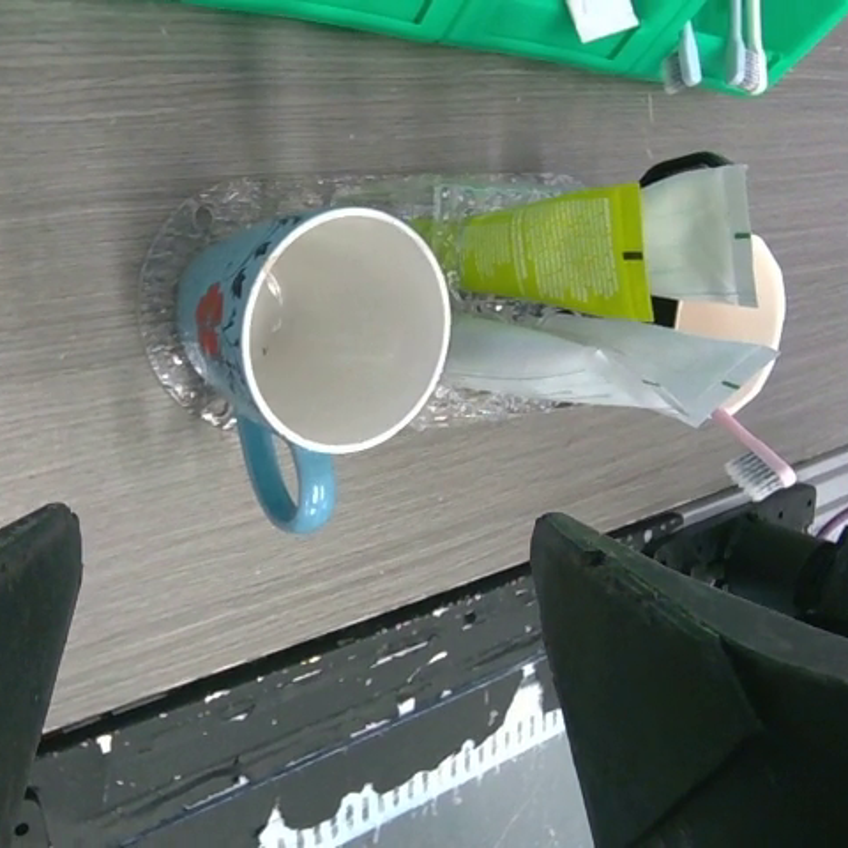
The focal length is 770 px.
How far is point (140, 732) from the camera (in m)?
0.37
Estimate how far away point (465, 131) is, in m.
0.39
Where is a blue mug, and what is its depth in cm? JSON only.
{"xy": [313, 299], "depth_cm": 33.1}
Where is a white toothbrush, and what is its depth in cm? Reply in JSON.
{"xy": [760, 472], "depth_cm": 29.1}
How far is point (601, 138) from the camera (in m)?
0.44
